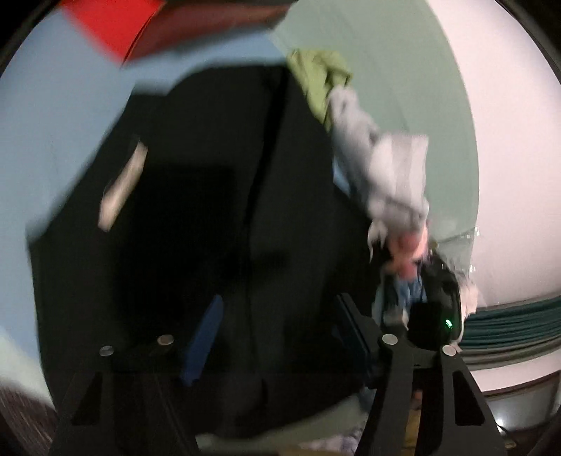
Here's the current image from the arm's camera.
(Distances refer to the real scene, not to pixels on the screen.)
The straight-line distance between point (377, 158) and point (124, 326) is 40.1 centimetres.
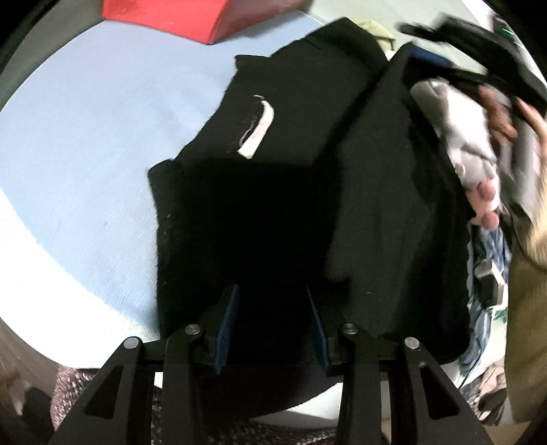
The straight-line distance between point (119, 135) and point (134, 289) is 10.5 centimetres.
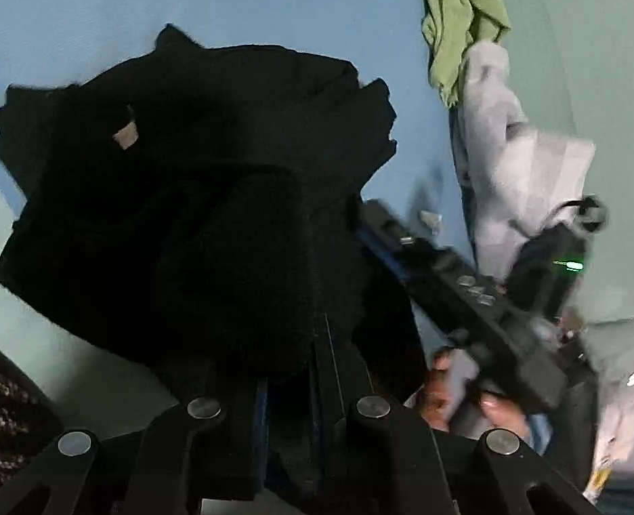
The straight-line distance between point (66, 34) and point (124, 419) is 23.9 centimetres.
